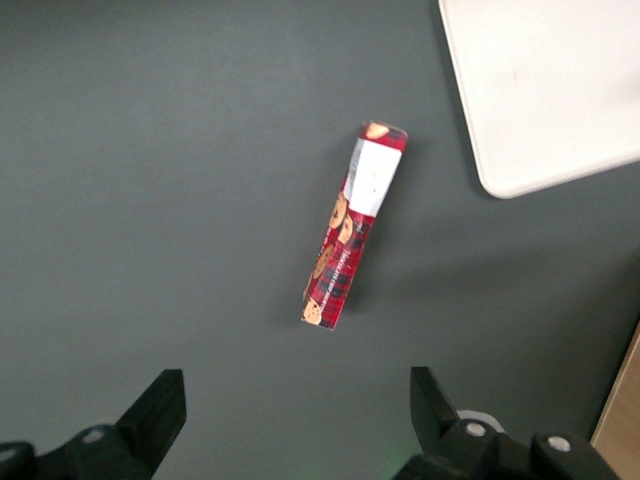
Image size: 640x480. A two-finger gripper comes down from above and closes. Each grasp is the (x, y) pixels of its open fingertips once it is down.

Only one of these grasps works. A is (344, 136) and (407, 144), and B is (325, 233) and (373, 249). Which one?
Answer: B

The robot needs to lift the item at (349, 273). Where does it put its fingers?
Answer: [[333, 222], [374, 236]]

